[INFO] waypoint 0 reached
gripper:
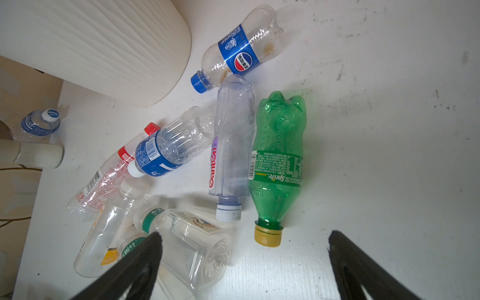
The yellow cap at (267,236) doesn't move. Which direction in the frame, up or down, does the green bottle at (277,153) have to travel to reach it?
Down.
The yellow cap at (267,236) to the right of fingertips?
Yes.
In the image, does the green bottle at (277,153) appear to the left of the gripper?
No.
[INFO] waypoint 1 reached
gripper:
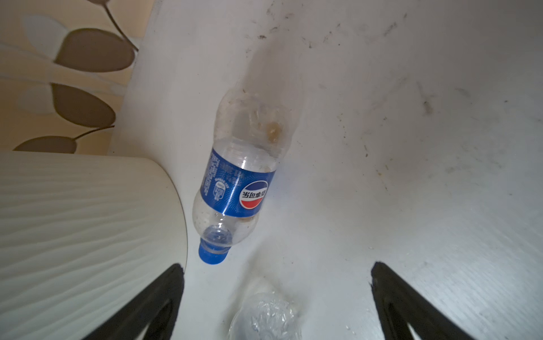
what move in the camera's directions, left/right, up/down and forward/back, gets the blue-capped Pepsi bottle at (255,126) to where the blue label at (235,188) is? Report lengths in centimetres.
Left by 1.7 cm, down by 4.2 cm, forward by 0.9 cm.
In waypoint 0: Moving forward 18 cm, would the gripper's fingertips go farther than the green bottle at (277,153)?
Yes.
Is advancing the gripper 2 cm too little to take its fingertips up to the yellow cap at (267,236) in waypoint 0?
Yes.
